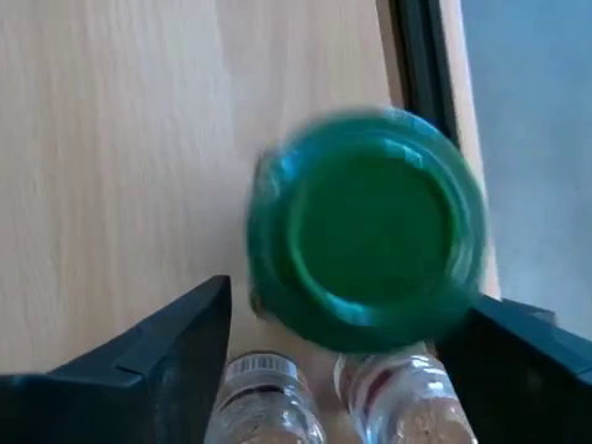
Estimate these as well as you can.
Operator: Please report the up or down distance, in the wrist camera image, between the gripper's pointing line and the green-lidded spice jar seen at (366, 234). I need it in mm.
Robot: up by 30
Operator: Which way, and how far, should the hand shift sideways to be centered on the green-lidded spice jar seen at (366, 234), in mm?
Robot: right by 2
